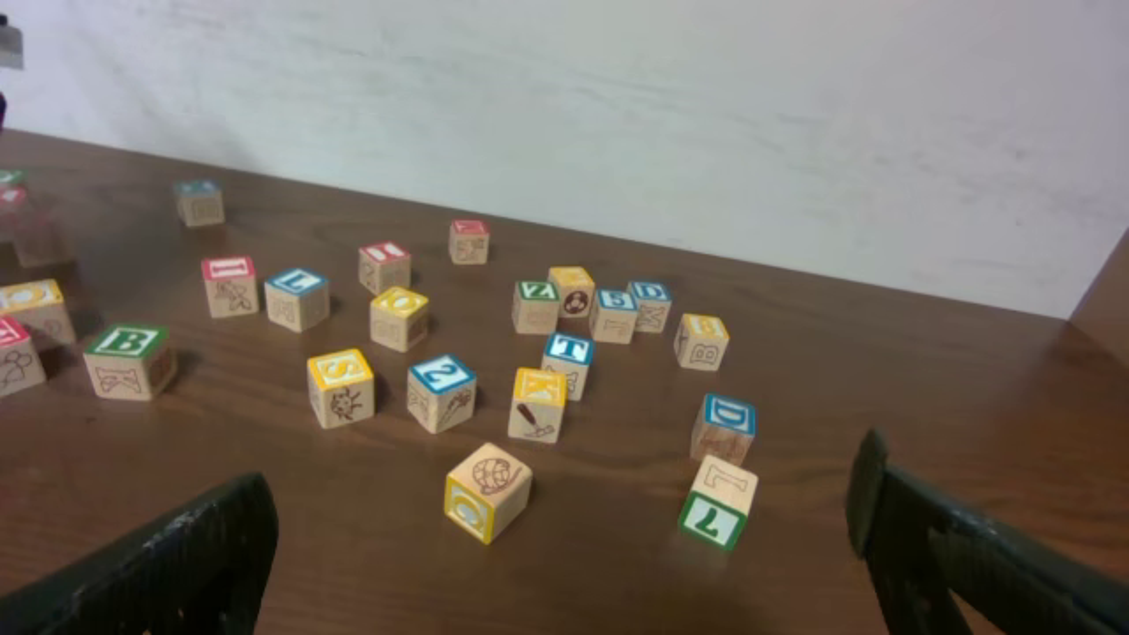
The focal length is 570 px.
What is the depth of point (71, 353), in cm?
33.9
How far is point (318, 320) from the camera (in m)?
0.403
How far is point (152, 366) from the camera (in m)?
0.314
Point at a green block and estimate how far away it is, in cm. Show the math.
Position in the image: (711, 521)
Endpoints: (683, 508), (739, 534)
Size in the image = sqrt((739 - 683)^2 + (534 - 508)^2) = 62 px
Physical size: about 3.0 cm
Distance from the camera = focal length * physical size / size in the image = 570 * 3.0 / 62 = 27.6 cm
